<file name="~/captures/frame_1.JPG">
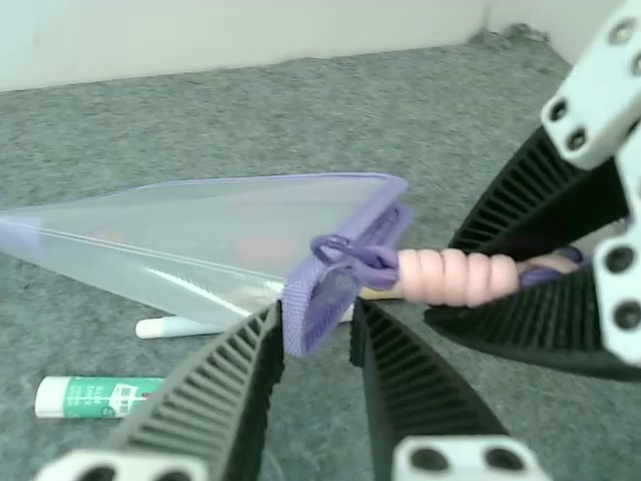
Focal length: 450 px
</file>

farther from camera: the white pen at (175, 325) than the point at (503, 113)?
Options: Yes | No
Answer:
No
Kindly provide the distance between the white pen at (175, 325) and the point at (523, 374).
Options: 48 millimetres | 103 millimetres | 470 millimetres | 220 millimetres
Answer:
220 millimetres
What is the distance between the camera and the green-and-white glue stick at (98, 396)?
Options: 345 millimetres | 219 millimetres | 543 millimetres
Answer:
219 millimetres
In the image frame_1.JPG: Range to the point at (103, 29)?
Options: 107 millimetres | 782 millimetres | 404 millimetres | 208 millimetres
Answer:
404 millimetres
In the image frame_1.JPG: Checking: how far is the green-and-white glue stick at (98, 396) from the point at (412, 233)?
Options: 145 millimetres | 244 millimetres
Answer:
244 millimetres
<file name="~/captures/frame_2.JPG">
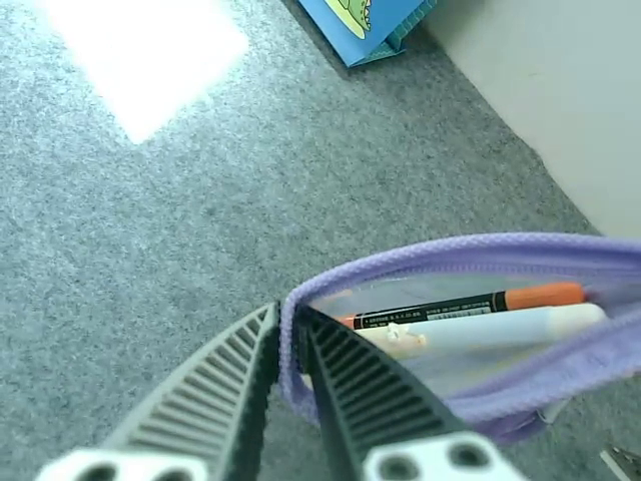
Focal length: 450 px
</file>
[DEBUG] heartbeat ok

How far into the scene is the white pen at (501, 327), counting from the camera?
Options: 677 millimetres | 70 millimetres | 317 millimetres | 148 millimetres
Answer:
148 millimetres
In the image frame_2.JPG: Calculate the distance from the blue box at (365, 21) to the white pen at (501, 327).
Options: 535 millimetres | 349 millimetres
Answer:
349 millimetres
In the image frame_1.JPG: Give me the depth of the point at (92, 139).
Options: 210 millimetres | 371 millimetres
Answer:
371 millimetres
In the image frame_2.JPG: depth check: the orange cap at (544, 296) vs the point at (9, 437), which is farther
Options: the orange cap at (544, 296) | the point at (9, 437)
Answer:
the point at (9, 437)
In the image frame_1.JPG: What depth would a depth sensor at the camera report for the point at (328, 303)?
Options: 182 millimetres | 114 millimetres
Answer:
114 millimetres
